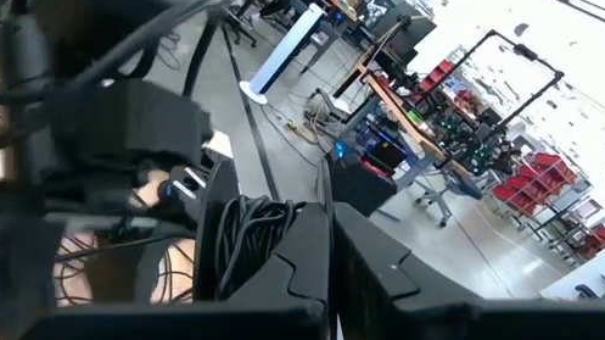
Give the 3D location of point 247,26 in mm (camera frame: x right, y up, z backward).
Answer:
(-607, 1586, -4225)

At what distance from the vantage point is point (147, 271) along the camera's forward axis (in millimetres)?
218

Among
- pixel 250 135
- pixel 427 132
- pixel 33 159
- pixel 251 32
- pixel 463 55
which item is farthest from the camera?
pixel 251 32

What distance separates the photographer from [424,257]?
338.4 cm

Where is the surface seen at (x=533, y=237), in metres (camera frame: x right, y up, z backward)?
(3.024, -0.872, -5.255)

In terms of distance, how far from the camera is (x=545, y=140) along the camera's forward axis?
482.6 cm

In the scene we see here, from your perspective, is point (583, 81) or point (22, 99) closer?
point (22, 99)

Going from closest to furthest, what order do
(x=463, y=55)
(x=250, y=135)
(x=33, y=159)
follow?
1. (x=33, y=159)
2. (x=250, y=135)
3. (x=463, y=55)

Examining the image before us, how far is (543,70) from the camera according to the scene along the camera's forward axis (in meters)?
3.377

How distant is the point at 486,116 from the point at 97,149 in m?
3.818

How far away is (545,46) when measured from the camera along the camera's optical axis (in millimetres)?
4487

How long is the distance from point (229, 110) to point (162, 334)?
293.4 centimetres

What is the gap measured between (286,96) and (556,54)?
315.8 centimetres

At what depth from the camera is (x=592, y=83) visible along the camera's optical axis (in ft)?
14.681

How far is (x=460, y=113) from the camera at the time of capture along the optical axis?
3.468 meters

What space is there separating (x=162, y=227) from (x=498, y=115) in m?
3.820

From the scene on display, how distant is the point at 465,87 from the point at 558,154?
2093mm

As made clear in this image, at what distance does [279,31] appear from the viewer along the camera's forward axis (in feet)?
15.704

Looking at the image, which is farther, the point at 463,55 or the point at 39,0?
the point at 463,55

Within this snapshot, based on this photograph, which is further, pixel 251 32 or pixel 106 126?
pixel 251 32

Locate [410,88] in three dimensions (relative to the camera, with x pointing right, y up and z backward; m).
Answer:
(1.006, 0.763, -3.655)

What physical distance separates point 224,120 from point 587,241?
4.747 meters

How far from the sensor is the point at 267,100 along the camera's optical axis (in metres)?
3.509
